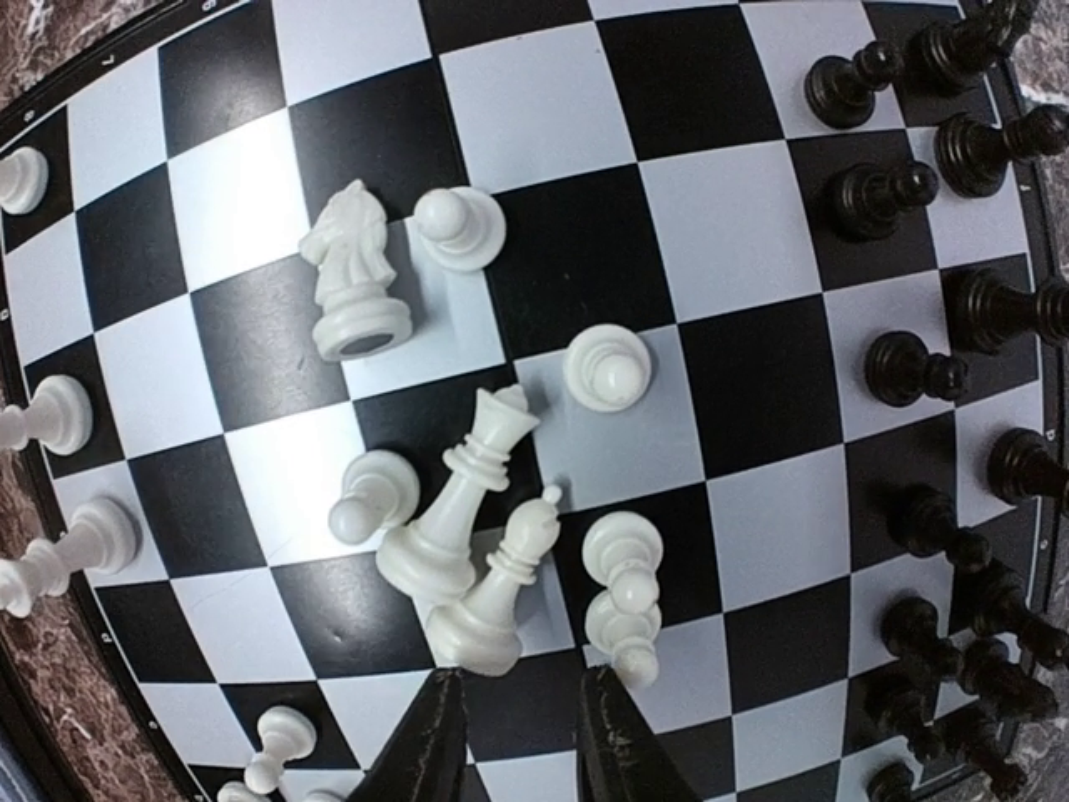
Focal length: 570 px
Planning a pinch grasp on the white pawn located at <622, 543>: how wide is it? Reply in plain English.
Best guess: 1.5 centimetres.
